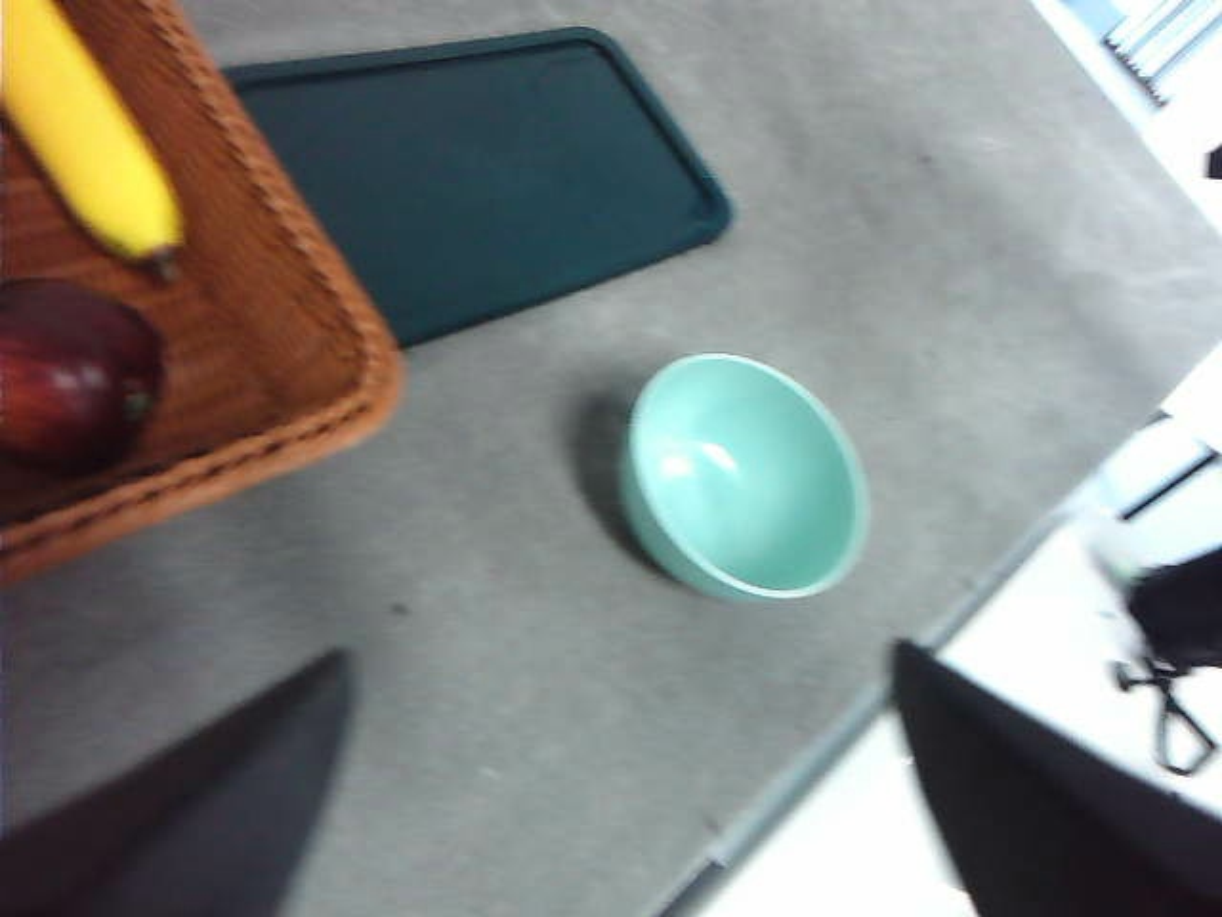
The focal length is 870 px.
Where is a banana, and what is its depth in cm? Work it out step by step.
Position in the image: (79, 128)
Edge pixels: (40, 163), (124, 107)
Span in the image = sqrt((124 - 40)^2 + (163 - 107)^2) = 101 px
Real span ≈ 3.7 cm
Distance = focal length * real span / span in the image = 870 * 3.7 / 101 = 31.9 cm
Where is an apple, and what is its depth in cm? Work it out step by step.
Position in the image: (83, 373)
Edge pixels: (82, 287), (82, 472)
Span in the image = 472 - 287 = 185 px
Real span ≈ 6.2 cm
Distance = focal length * real span / span in the image = 870 * 6.2 / 185 = 29.2 cm
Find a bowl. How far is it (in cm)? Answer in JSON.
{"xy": [739, 472], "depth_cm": 45.5}
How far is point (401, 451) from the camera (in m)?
0.381
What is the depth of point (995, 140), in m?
0.738
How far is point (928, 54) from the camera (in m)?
0.754
